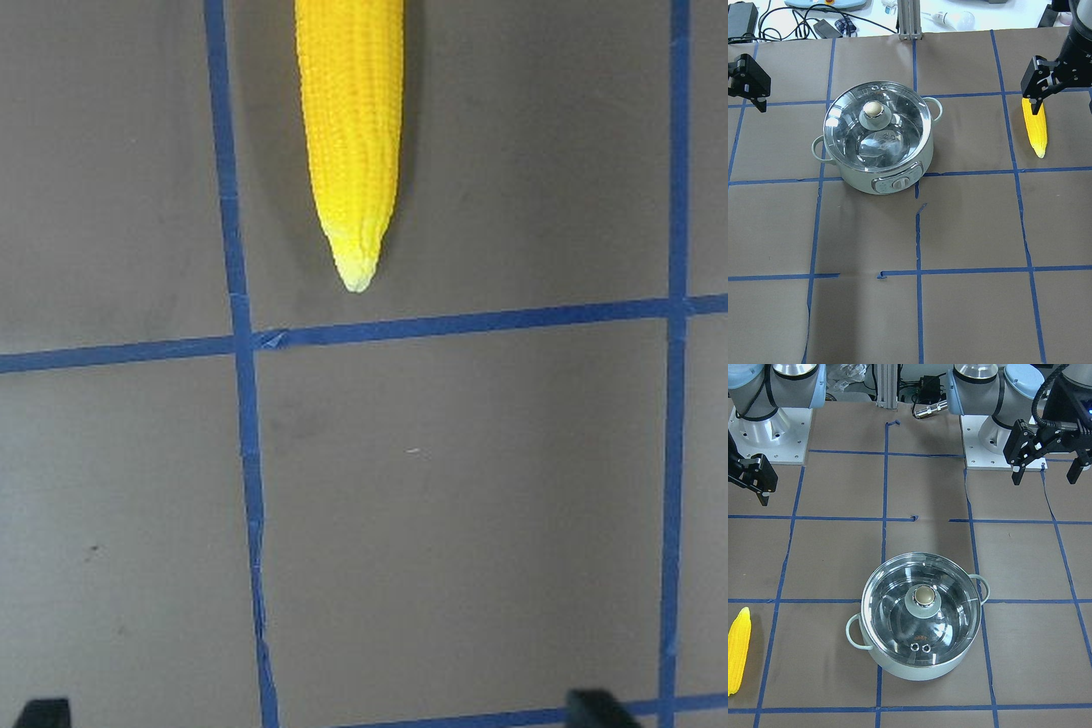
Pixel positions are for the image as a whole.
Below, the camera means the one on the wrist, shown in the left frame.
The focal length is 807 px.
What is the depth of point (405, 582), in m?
0.466
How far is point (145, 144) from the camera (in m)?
0.415
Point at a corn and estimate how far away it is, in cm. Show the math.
Position in the image: (349, 123)
Opposite edges: (306, 146), (400, 146)
Size in pixels = 400 - 306 = 94 px
Actual size ≈ 4.5 cm
Distance = focal length · actual size / size in pixels = 807 · 4.5 / 94 = 38.6 cm
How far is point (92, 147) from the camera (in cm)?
41.5
